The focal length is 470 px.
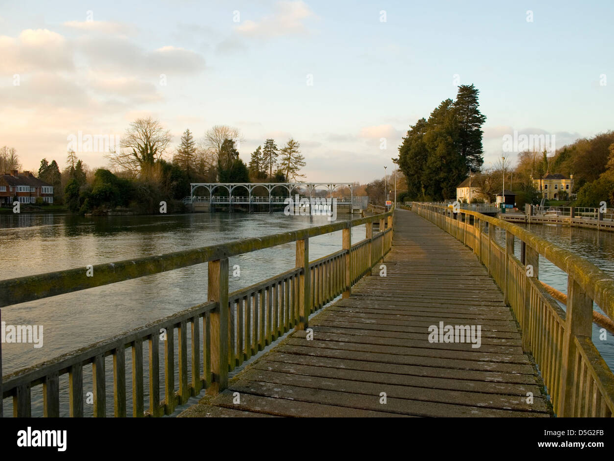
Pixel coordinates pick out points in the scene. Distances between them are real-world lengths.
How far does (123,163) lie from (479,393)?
74.5 meters

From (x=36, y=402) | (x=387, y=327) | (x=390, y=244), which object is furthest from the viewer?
(x=390, y=244)

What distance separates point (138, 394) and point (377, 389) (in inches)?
67.9

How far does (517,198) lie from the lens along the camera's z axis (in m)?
67.0

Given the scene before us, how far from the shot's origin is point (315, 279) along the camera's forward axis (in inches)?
216

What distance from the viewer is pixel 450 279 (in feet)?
29.3

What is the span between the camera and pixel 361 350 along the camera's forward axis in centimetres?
448

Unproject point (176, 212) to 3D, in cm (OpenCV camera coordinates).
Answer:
(-2142, -301, 7679)

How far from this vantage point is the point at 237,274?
58.6 feet

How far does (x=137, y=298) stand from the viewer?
1433 cm

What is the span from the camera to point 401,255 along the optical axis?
12747 mm

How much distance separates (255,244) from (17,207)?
259 ft

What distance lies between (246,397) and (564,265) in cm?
224

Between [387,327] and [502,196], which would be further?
[502,196]

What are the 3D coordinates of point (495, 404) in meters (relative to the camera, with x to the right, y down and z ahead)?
(1.32, 1.22, 3.26)

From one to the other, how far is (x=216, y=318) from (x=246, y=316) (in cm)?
77

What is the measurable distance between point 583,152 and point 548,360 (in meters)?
71.7

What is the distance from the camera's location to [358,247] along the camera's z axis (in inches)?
313

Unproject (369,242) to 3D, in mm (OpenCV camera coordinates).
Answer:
(1201, 231, 8968)

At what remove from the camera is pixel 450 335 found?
16.5 feet

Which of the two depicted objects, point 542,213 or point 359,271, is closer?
point 359,271

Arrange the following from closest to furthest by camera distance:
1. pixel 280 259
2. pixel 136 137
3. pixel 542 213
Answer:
pixel 280 259
pixel 542 213
pixel 136 137
